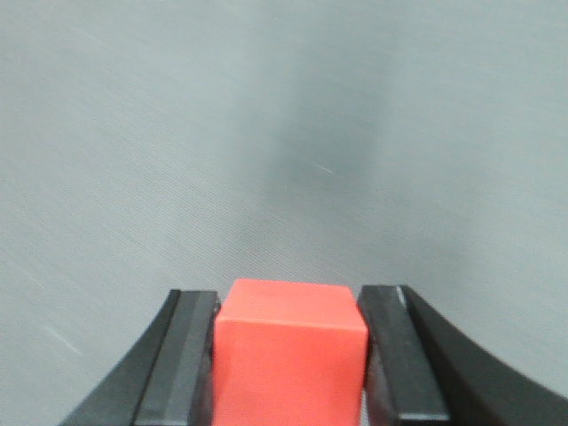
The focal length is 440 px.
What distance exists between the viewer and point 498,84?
287 mm

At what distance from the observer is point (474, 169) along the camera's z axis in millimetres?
277

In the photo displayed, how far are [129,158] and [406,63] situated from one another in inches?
7.41

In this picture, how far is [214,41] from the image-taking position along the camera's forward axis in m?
0.29

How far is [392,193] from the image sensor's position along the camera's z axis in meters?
0.27

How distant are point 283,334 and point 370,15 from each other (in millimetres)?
257

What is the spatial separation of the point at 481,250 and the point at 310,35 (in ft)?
0.57

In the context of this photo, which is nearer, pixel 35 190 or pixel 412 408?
pixel 412 408

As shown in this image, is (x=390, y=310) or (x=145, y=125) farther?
(x=145, y=125)

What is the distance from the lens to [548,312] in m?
0.26

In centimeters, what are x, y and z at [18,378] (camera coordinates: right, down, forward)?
(-14.9, 10.1, 24.8)

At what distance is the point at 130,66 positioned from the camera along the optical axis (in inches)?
11.10

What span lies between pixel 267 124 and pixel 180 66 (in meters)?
0.07

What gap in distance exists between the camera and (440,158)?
0.912ft

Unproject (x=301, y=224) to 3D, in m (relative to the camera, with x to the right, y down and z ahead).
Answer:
(0.011, 0.016, 0.269)

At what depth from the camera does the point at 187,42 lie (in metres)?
0.29

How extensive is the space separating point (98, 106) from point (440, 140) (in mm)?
217

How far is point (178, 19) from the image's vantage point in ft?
0.95

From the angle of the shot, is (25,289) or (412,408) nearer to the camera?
(412,408)

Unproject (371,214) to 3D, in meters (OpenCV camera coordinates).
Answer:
(0.055, 0.010, 0.271)

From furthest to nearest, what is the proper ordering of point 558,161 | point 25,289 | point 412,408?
point 558,161
point 25,289
point 412,408

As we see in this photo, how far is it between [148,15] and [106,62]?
4.1cm

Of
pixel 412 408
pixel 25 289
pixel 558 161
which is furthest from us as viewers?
pixel 558 161
